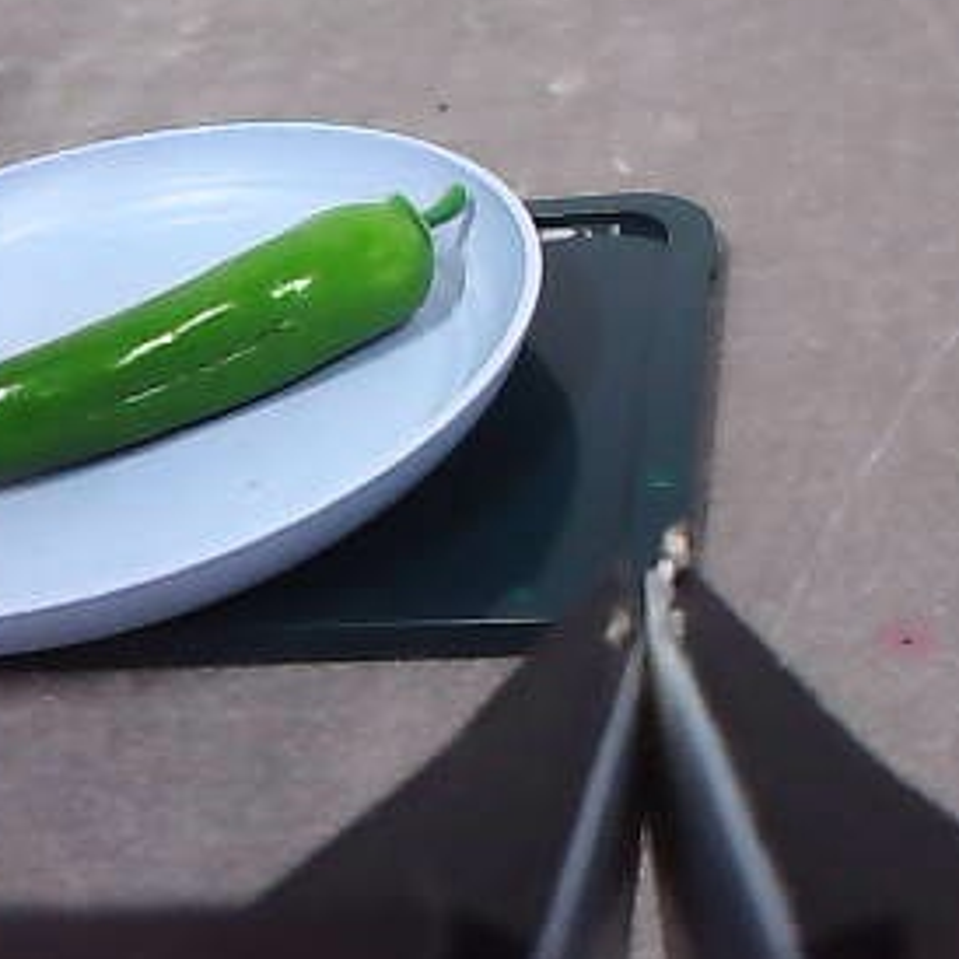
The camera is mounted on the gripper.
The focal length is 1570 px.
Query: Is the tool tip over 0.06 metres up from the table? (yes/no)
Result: yes
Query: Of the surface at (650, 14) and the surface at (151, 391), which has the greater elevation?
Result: the surface at (151, 391)
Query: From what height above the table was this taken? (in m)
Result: 0.21 metres
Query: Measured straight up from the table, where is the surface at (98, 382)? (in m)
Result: 0.03 metres
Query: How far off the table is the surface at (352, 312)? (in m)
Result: 0.02 metres
